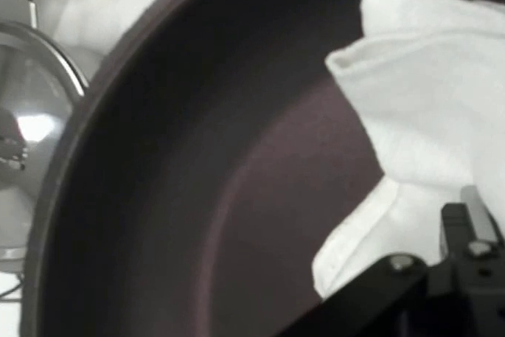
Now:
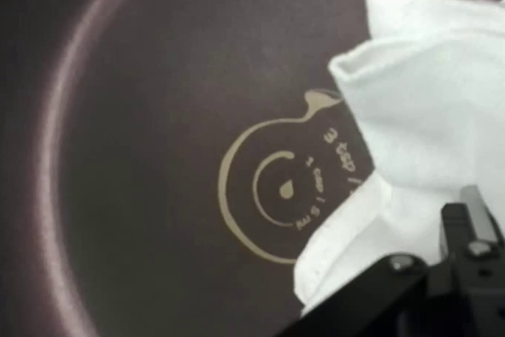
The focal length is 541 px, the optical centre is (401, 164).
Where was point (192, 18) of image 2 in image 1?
[331, 189]
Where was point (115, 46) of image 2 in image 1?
[253, 225]
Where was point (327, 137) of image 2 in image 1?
hidden
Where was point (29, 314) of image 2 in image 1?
out of view
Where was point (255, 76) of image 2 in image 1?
hidden
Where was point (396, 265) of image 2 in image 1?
on the gripper
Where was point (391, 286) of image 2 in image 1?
on the gripper
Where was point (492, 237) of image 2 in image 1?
on the gripper
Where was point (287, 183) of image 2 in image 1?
out of view
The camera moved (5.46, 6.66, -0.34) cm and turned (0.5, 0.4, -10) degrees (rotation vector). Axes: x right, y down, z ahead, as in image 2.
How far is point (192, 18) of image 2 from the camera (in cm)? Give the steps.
Match in image 1: (331, 189)
Lens distortion: small
Corrected for the turn = (331, 189) rotated by (-0.5, -0.4, 10) degrees = (323, 181)
Disparity in y = 181 - 18 = 163 px
Pixels from centre = 181 - 164 = 17 px
Depth = (focal length * move down - pixels from centre * move ahead) / disparity = (541 * 6.66 - 17 * (-0.34)) / 163 = (3603.06 - (-5.78)) / 163 = 3608.84 / 163 = 22.1 cm
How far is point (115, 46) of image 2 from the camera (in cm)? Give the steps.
Match in image 1: (253, 225)
Lens distortion: small
Corrected for the turn = (253, 225) rotated by (-0.5, -0.4, 10) degrees = (240, 203)
Disparity in y = 203 - 46 = 157 px
Pixels from centre = 203 - 164 = 39 px
Depth = (focal length * move down - pixels from centre * move ahead) / disparity = (541 * 6.66 - 39 * (-0.34)) / 157 = (3603.06 - (-13.26)) / 157 = 3616.32 / 157 = 23.0 cm
